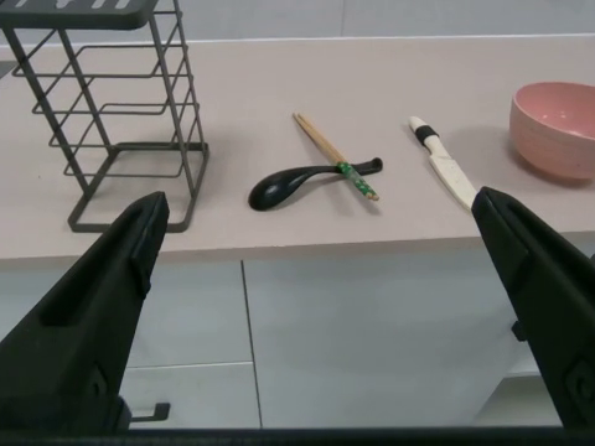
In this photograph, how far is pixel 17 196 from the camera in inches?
17.24

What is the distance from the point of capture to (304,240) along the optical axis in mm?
387

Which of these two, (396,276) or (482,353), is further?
(482,353)

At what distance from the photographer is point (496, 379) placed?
654 millimetres

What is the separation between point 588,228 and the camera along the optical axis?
40.6cm

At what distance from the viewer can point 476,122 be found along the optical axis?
57.7cm

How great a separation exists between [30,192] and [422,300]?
463mm

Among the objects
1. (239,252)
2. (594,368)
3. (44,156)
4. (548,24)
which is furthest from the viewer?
(548,24)

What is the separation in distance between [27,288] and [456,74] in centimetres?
71.3

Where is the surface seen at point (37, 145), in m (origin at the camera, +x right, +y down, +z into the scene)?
(-0.335, -0.100, 0.515)

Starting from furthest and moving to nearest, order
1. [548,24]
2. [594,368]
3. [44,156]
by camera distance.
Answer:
[548,24], [44,156], [594,368]

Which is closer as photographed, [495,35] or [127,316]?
[127,316]

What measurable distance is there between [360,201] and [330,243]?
0.074 metres

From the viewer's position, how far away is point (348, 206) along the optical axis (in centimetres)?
42.7

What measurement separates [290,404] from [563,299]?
0.633 metres

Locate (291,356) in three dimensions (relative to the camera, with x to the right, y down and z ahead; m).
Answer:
(-0.008, 0.180, 0.544)

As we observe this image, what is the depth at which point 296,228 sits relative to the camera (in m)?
0.401

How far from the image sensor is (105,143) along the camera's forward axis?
0.475 meters

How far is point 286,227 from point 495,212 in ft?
0.966

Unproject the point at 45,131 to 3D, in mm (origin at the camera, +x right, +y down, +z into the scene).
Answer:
(-341, -123, 541)

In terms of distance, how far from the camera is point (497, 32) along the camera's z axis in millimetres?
871

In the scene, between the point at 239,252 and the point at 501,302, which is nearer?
the point at 239,252

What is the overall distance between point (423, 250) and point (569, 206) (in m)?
0.180
